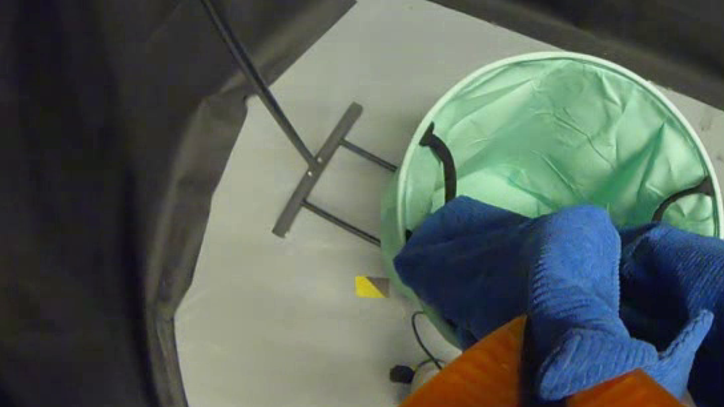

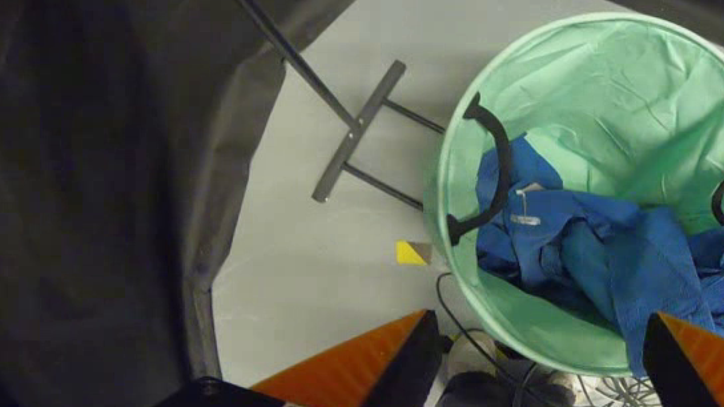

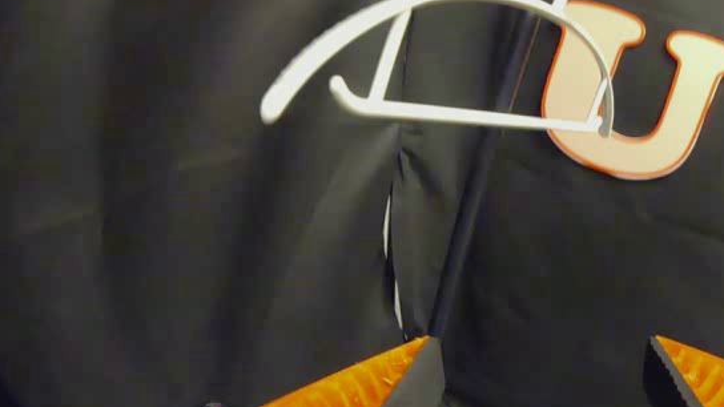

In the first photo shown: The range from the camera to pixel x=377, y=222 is 86 centimetres.
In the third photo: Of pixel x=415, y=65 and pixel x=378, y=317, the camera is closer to pixel x=415, y=65.
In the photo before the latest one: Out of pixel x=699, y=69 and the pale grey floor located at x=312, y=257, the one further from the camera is the pale grey floor located at x=312, y=257.
